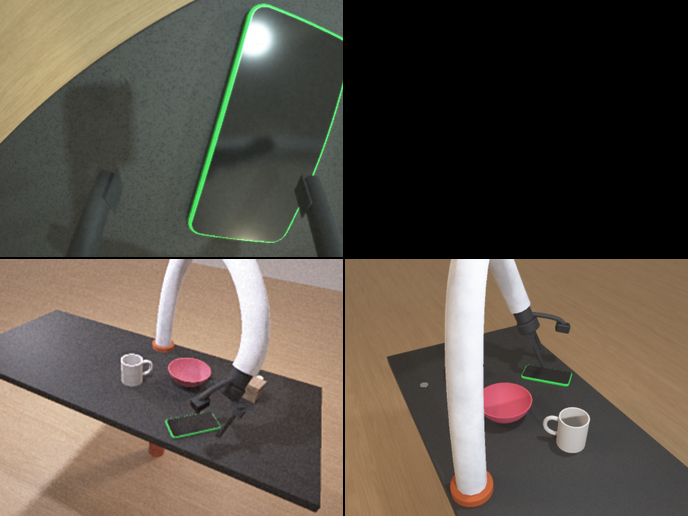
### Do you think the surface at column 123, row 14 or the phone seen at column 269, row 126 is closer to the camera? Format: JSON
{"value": "phone seen at column 269, row 126"}

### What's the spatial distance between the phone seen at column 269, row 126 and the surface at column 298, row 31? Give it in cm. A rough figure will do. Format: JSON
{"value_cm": 6}

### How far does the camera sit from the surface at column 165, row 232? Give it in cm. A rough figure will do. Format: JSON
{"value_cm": 15}

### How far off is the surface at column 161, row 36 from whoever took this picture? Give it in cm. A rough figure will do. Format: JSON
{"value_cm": 12}

